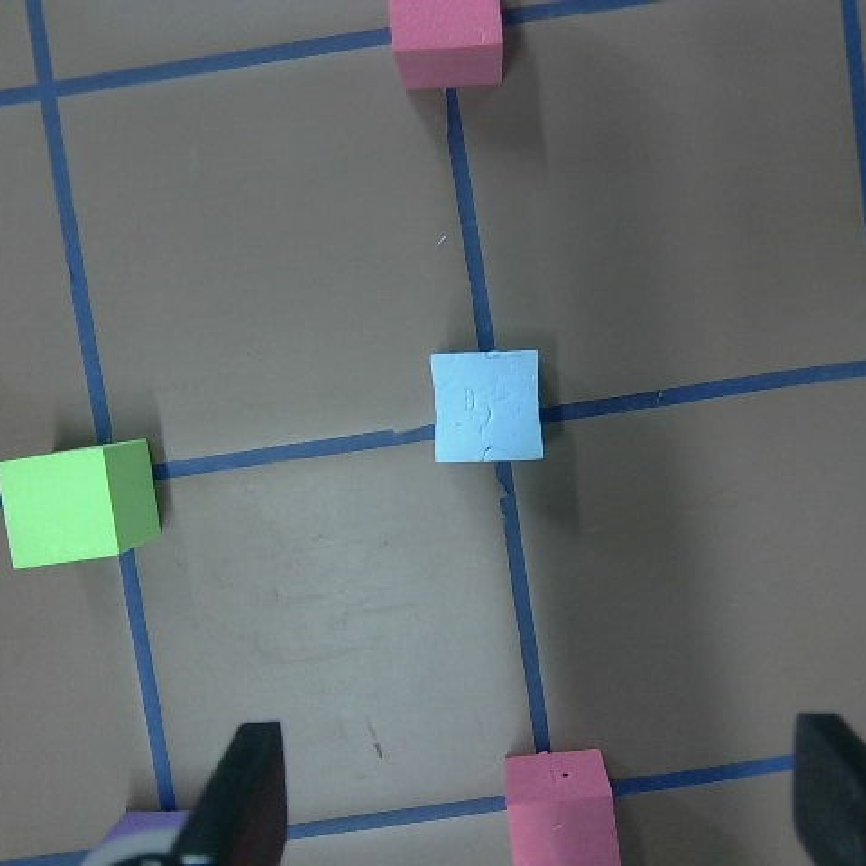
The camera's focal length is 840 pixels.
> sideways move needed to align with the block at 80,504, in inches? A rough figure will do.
left 9 in
